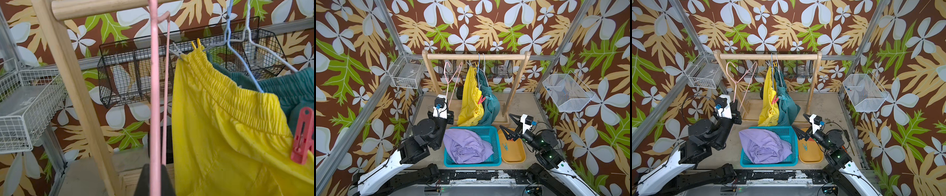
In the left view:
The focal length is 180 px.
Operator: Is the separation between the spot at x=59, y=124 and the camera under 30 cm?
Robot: Nope.
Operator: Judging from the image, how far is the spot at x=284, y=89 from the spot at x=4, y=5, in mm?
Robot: 730 mm.
